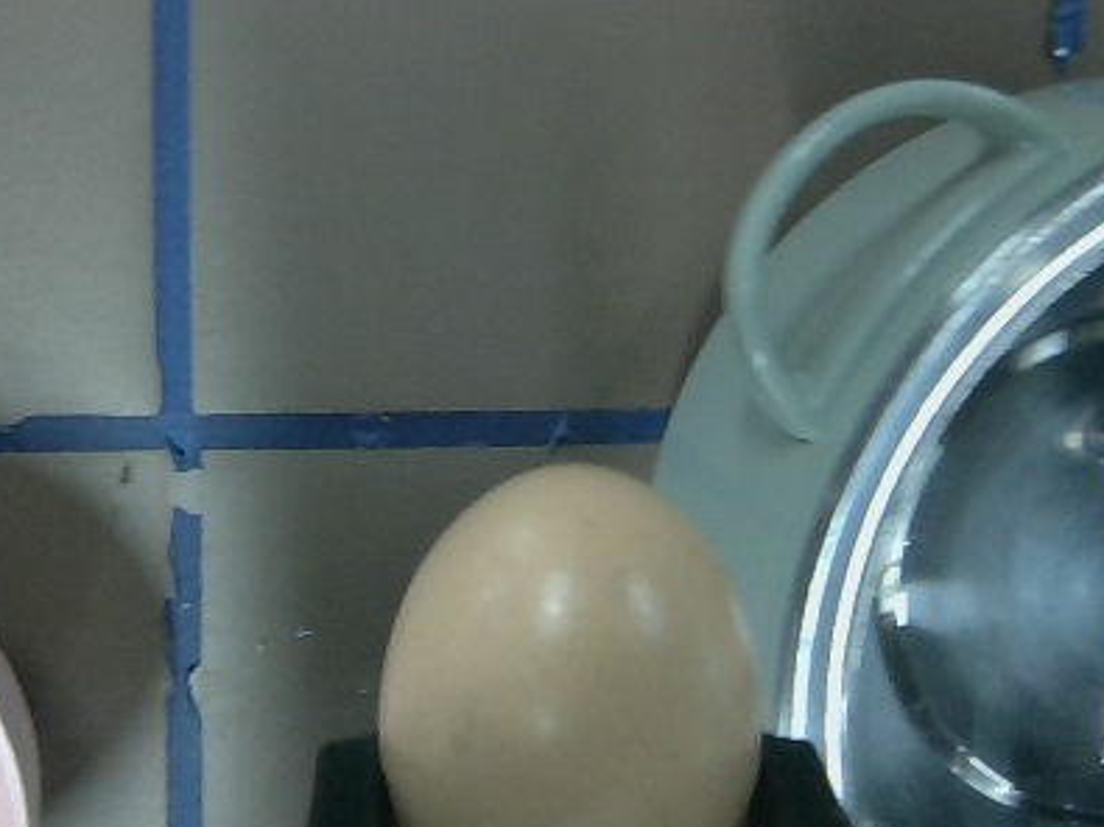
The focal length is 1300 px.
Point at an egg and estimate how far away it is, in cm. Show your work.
Pixel: (571, 691)
Endpoints: (383, 764), (755, 689)
Apparent size = sqrt((755 - 383)^2 + (764 - 689)^2) = 379 px
Real size ≈ 4.3 cm
Depth = focal length * real size / apparent size = 1300 * 4.3 / 379 = 14.7 cm
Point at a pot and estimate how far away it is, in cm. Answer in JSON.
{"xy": [1004, 451], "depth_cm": 32.4}
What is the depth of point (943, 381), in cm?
23.1
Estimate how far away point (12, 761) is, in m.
0.29
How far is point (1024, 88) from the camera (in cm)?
35.9
